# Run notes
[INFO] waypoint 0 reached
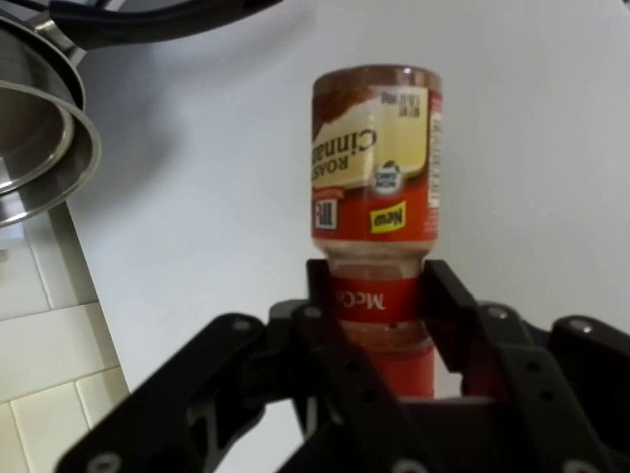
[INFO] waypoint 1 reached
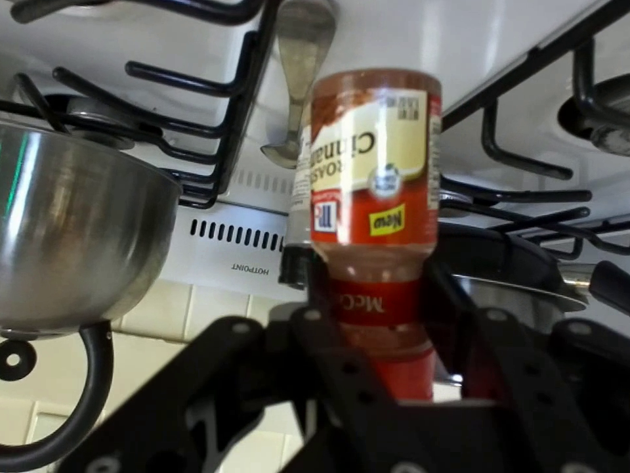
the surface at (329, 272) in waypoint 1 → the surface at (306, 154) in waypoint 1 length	0.10 m
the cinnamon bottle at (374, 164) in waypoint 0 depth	0.14 m
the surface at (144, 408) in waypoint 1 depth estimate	0.09 m
